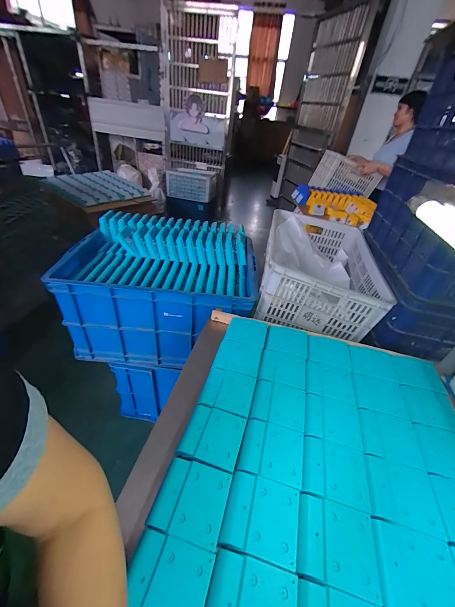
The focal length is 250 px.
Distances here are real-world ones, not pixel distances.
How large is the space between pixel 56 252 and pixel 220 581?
1.663m

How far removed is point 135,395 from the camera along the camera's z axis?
3.866 feet

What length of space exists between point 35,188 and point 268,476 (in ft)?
6.333

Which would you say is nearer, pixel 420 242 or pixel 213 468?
pixel 213 468

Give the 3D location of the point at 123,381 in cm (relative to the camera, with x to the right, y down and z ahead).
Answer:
(-46.9, 35.2, 113.7)

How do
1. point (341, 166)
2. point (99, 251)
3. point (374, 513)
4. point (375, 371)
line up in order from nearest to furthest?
1. point (374, 513)
2. point (375, 371)
3. point (99, 251)
4. point (341, 166)

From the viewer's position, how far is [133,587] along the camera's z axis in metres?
0.328

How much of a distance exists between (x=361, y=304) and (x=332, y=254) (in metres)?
0.574

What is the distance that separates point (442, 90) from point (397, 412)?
0.998 meters

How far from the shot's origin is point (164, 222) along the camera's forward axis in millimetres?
1163

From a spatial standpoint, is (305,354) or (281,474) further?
(305,354)

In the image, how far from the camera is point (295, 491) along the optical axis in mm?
430

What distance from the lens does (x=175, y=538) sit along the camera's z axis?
368 mm

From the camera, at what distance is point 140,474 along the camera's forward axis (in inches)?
17.91

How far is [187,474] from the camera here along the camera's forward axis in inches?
17.06

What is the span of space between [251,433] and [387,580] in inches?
10.44

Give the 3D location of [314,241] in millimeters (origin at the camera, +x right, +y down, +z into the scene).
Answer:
(446, -317, 1297)

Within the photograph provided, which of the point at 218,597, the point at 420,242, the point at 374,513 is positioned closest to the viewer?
the point at 218,597

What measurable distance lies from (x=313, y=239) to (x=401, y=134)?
155.5 cm

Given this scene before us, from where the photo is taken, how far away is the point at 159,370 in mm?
1070

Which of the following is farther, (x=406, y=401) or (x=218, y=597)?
(x=406, y=401)

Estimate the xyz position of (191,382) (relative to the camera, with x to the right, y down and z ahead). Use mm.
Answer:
(-85, 186, 597)

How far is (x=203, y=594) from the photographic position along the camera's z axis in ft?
1.074
